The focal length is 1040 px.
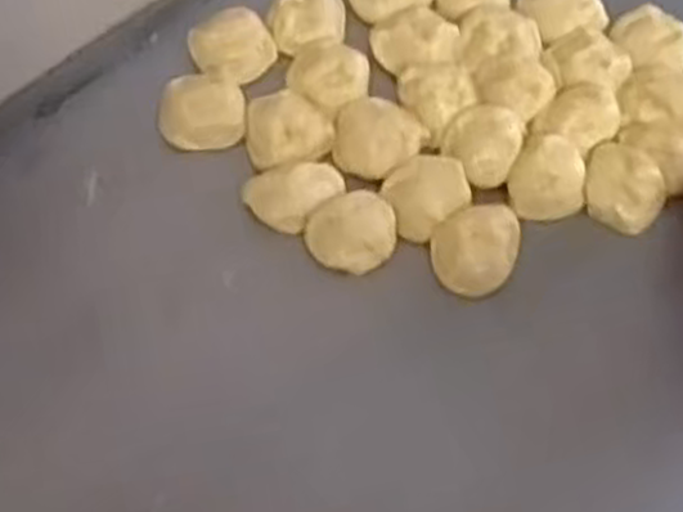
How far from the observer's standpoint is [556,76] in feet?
2.149

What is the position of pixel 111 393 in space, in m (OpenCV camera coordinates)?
(-0.130, 0.077, 0.585)

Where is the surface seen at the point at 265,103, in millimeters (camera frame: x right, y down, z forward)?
(-47, -94, 637)

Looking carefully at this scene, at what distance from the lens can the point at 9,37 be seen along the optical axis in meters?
0.600

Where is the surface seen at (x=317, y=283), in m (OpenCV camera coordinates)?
(-0.014, 0.016, 0.612)

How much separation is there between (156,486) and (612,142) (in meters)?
0.337

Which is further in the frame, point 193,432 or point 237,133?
point 237,133

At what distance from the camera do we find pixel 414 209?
2.010 feet

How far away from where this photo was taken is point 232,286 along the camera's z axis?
2.006 ft

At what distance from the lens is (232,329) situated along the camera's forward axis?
602 millimetres

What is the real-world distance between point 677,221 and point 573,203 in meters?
0.068

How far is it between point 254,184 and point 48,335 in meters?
0.149

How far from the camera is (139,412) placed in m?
0.581

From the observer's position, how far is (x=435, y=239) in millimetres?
609

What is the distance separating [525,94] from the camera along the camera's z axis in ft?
2.107

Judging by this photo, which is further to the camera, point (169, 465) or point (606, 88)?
point (606, 88)

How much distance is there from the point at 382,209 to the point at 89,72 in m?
0.218

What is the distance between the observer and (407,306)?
0.603 m

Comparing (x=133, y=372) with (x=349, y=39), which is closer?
(x=133, y=372)

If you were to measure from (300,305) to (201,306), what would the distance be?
58mm

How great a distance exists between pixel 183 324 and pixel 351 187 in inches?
5.20
